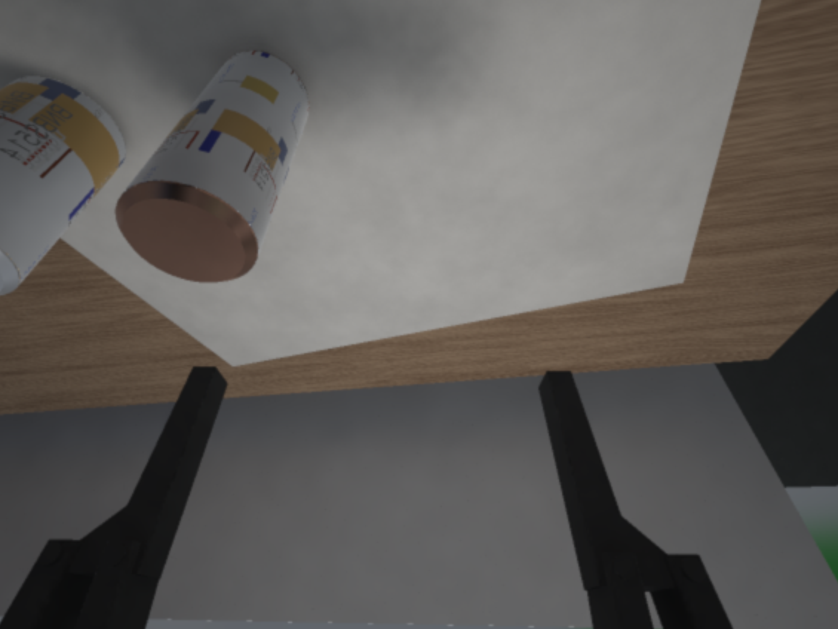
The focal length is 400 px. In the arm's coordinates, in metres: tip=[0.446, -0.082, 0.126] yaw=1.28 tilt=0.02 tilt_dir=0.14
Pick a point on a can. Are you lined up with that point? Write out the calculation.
Can: at (218, 172)
Spot straight below the gripper: (395, 111)
Offset right in the picture: about -0.064 m
Offset up in the picture: about 0.032 m (measured in the arm's xy plane; from this camera angle, the point appears below the landing spot)
Picture right, in the arm's axes = (cos(yaw), sin(yaw)) = (cos(1.28), sin(1.28)) = (0.287, 0.958)
Picture up, in the arm's axes = (-sin(yaw), cos(yaw)) = (-0.958, 0.287)
Move = offset right * picture right + offset up * picture up = -0.064 * (0.287, 0.958) + 0.032 * (-0.958, 0.287) = (-0.049, -0.052) m
Goal = tip + move = (0.446, -0.082) + (-0.049, -0.052) = (0.397, -0.134) m
Length of the move = sqrt((-0.049)^2 + (-0.052)^2) = 0.071 m
Lined up (within 0.02 m)? 0.071 >= 0.02, so no
